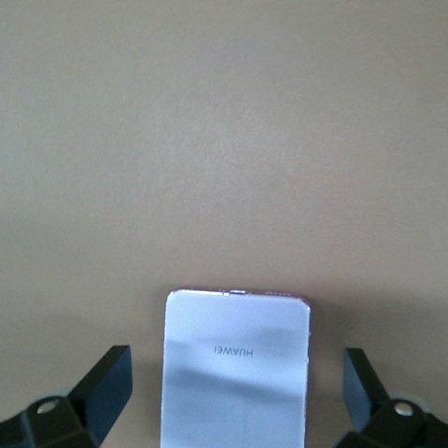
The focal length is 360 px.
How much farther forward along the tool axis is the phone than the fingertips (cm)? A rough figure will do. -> 2 centimeters.
